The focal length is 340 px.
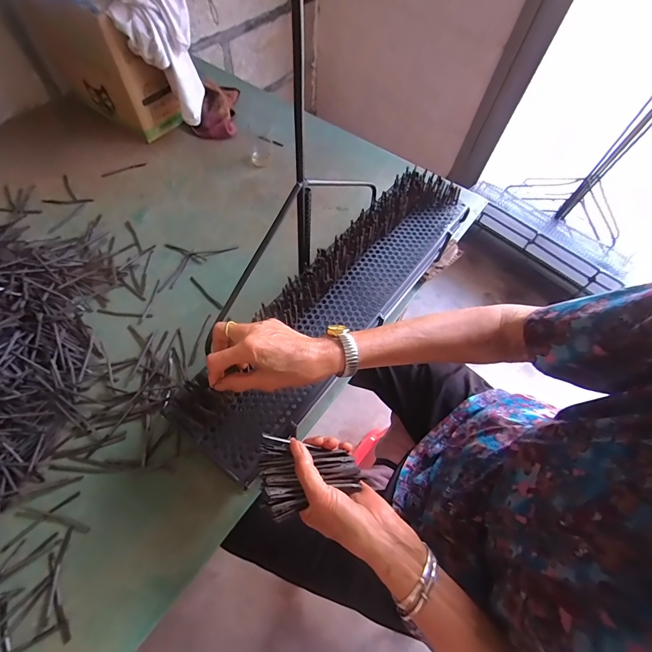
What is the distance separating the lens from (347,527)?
0.31 m

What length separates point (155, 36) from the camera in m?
0.65

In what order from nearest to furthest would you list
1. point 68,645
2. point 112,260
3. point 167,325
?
1. point 68,645
2. point 167,325
3. point 112,260

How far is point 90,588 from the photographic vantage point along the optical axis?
0.39m

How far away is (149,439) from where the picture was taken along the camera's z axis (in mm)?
477

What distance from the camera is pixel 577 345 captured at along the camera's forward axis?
312 millimetres

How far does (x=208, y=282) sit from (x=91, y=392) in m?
0.26

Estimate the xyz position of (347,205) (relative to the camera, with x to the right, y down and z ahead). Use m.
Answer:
(0.048, -0.275, 0.777)

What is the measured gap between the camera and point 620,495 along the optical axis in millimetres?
234

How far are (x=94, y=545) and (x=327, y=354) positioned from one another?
39.2 centimetres

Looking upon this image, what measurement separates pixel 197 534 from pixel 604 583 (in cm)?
42.2

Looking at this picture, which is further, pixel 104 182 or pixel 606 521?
pixel 104 182

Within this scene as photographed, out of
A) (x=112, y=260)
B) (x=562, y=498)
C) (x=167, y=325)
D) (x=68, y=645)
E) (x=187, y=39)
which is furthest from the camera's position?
(x=187, y=39)

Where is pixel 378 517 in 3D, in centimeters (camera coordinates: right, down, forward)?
(4.9, 18.2, 32.0)

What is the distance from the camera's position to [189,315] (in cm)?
59.3

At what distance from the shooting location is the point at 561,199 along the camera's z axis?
1.44 m

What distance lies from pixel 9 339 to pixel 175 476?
0.33m

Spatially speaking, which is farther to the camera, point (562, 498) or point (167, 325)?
point (167, 325)

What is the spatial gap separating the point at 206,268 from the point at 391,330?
41.3cm

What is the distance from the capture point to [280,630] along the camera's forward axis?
86.5cm

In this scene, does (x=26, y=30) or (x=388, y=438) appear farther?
(x=26, y=30)

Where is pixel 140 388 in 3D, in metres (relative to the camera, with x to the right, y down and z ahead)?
(-0.289, 0.098, 0.510)

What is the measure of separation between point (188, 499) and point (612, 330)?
512 mm
